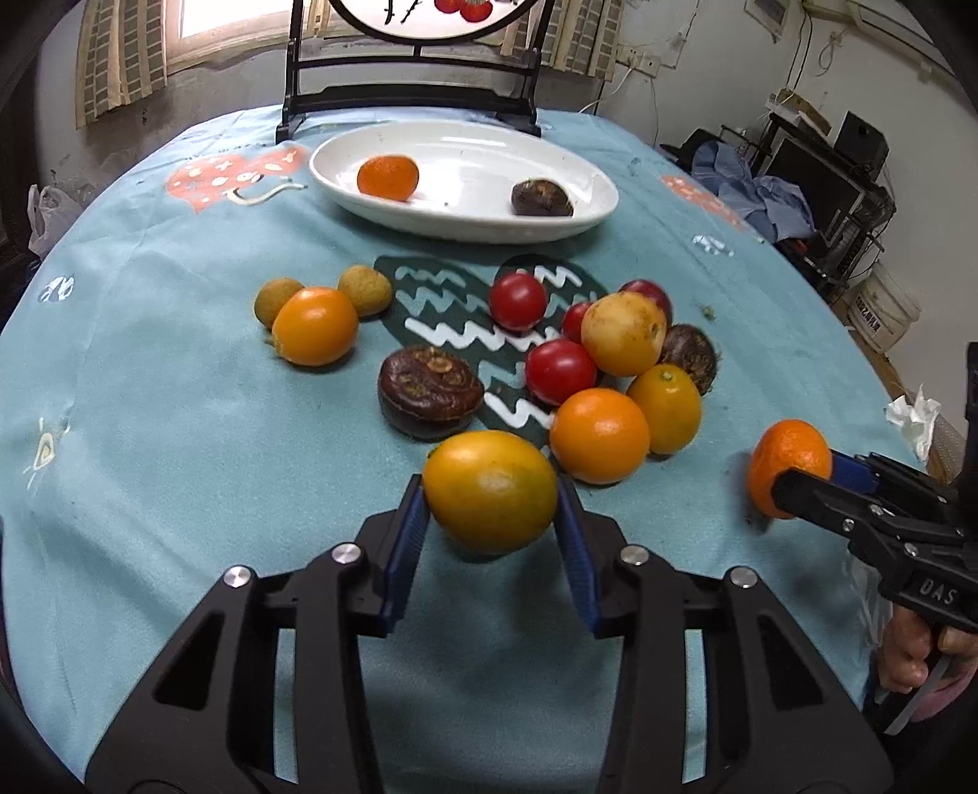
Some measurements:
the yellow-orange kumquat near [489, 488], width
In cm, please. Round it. Approx. 4cm
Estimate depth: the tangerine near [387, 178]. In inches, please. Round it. Approx. 9in
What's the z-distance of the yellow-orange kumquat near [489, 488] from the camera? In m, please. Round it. Approx. 0.10m
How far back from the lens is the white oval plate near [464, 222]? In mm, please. Approx. 192mm
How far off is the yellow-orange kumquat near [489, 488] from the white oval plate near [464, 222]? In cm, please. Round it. Approx. 15cm
